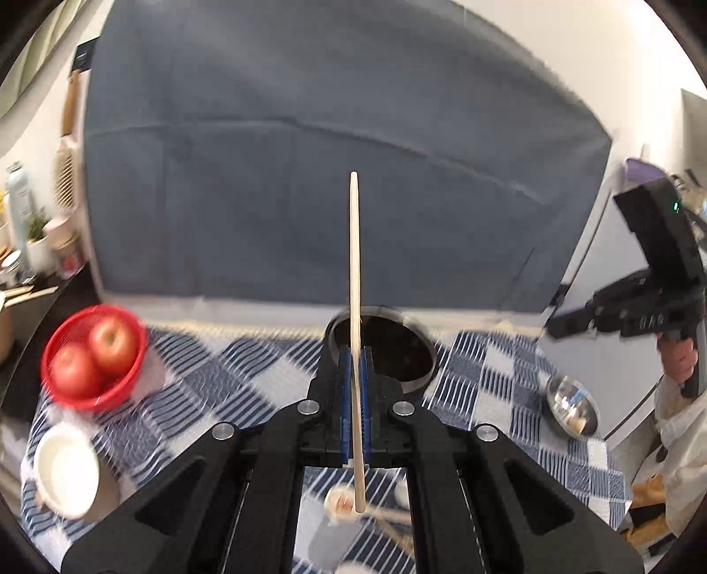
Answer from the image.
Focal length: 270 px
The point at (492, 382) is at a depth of 17 inches.
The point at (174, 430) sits 9 inches from the camera.
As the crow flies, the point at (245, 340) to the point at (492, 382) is 18 inches.
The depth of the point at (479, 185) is 17 inches.
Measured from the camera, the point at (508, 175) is 17 inches away.
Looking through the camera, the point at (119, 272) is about 14 inches away.
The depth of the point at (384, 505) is 9 inches.
